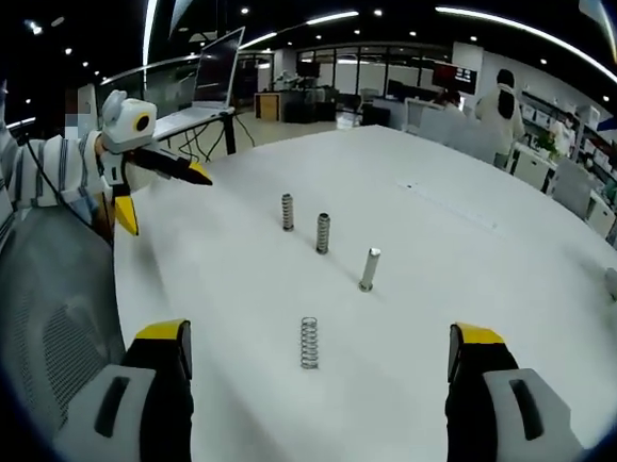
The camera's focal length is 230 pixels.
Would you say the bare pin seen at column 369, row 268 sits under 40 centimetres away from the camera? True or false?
true

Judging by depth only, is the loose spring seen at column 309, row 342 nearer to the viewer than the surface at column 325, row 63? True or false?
true

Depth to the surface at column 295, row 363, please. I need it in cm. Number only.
18.3

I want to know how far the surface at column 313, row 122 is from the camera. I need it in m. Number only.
4.648

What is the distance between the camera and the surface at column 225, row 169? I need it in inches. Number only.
21.6

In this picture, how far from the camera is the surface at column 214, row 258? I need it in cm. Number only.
29.4

